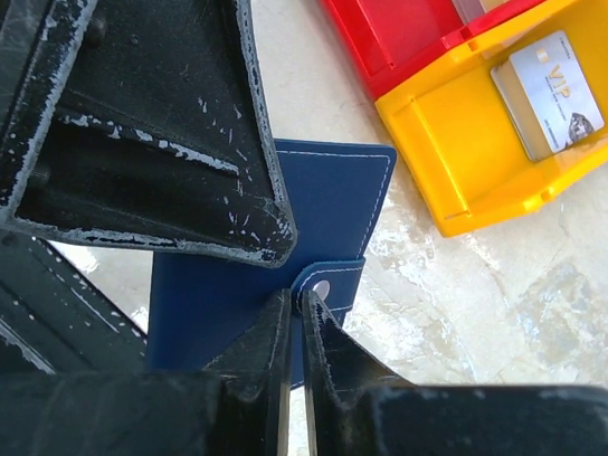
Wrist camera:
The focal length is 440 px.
What's the z-distance of the point at (x=598, y=360) from the camera? Answer in a sentence.
Answer: Its depth is about 39.1 cm.
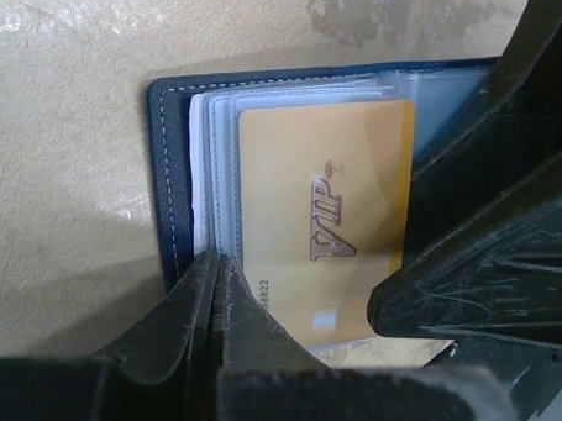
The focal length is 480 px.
What's the z-distance of the point at (x=528, y=135) from the camera? Answer in a sentence.
Answer: Its depth is about 15.6 cm.
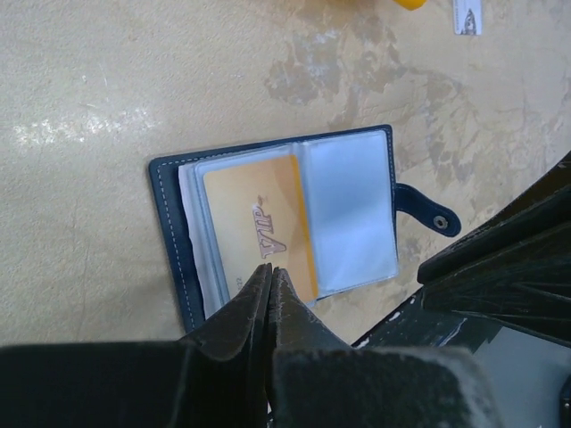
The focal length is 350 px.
What's the z-distance of the point at (x=10, y=204) from the camera? Answer in a sentence.
Answer: Its depth is about 12.5 cm.
